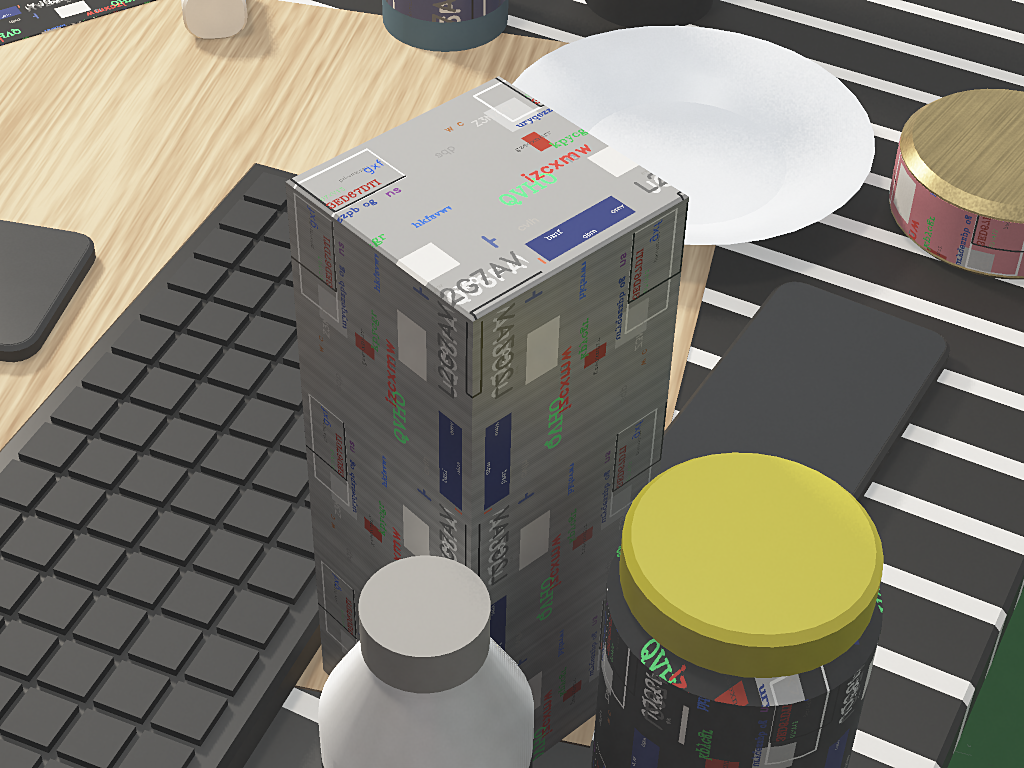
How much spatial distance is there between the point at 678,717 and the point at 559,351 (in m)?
0.090

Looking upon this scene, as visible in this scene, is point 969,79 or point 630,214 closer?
point 630,214

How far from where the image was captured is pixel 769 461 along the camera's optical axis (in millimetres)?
454

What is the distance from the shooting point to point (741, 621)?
0.417 meters

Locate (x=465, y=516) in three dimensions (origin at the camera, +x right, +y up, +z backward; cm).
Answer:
(-1.1, -3.2, -44.9)

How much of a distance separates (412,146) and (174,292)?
240mm

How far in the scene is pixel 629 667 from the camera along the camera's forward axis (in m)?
0.439

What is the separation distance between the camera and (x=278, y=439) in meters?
0.618

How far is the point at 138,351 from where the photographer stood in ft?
2.114

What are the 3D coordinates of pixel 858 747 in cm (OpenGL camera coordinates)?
(10.2, -10.7, -55.0)

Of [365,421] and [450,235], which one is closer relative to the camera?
[450,235]

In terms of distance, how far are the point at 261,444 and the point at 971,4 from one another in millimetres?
427

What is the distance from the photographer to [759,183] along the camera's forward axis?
744 mm

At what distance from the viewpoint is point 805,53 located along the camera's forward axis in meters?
0.823

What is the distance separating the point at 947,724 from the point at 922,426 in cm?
12.9

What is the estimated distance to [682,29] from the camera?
796 millimetres

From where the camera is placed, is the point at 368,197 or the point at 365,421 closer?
the point at 368,197
